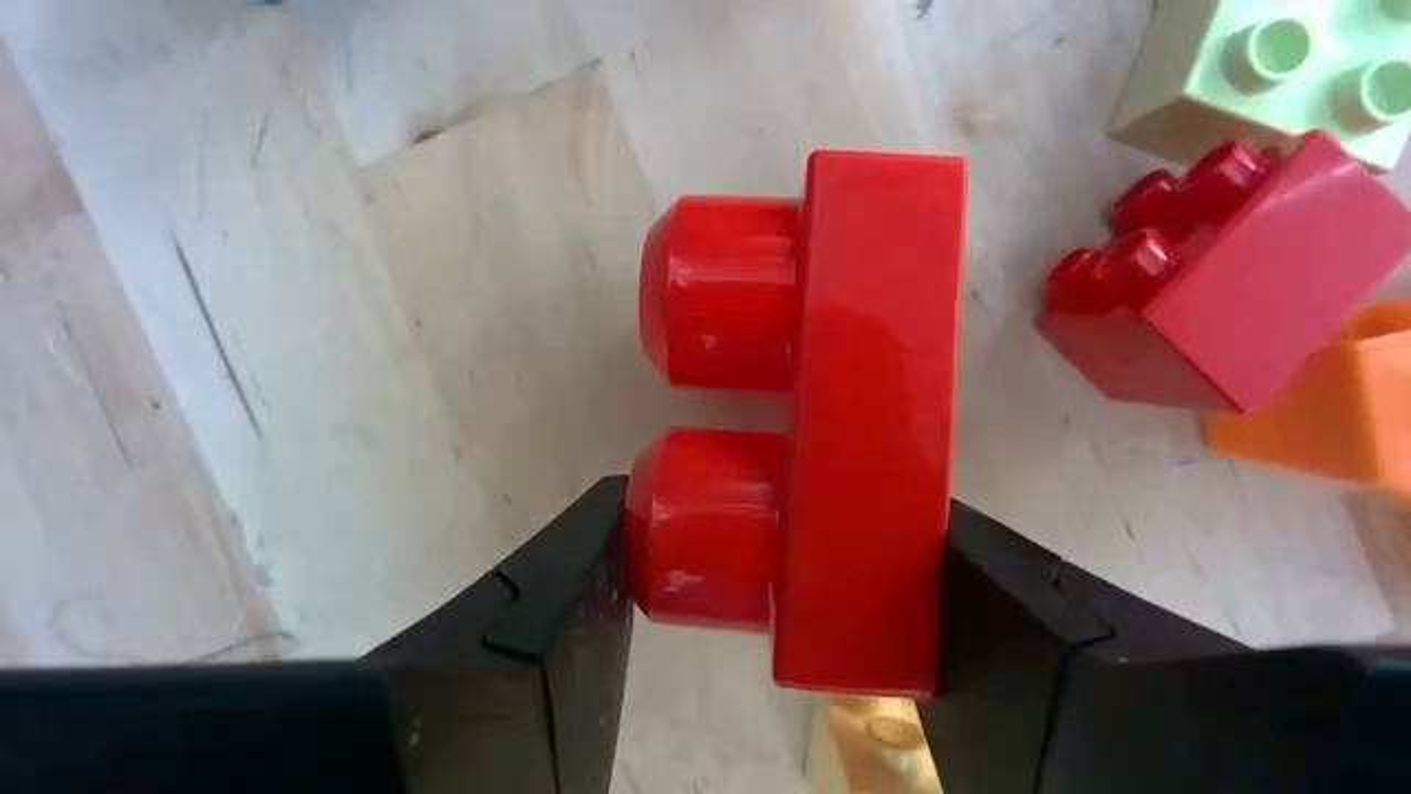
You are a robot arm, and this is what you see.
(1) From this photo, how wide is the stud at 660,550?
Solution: 0.8 inches
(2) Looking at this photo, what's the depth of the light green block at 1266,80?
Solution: 3.7 inches
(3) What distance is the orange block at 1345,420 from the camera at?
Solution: 3.6 inches
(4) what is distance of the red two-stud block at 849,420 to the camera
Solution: 3.2 inches
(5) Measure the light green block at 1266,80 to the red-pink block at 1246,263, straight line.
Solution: 1.1 inches
